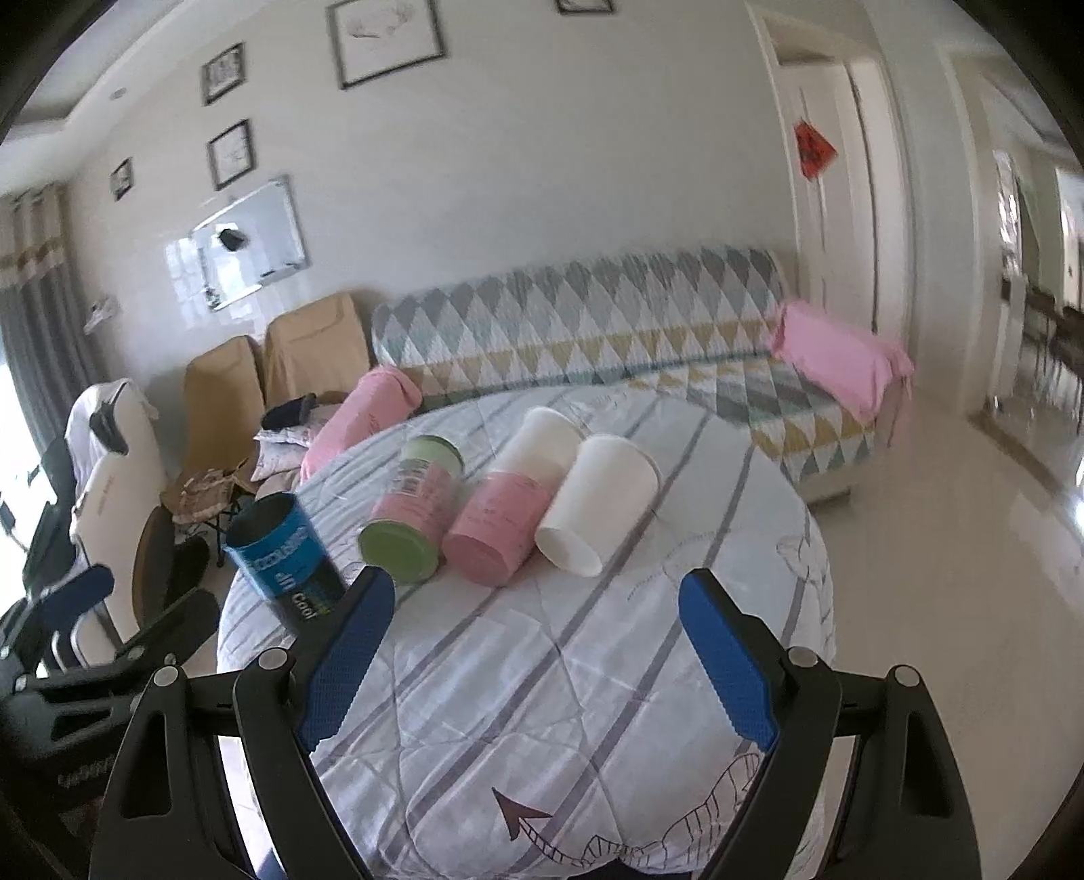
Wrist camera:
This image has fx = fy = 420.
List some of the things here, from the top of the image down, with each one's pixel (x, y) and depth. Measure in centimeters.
patterned sofa: [698, 326]; 136.8 cm
brown chair: [320, 347]; 145.4 cm
brown chair: [223, 393]; 151.2 cm
pink bolster pillow: [384, 397]; 123.5 cm
white paper cup: [546, 446]; 34.7 cm
white paper cup: [611, 484]; 28.2 cm
pink cylindrical container: [493, 535]; 27.5 cm
blue and black can: [272, 541]; 21.6 cm

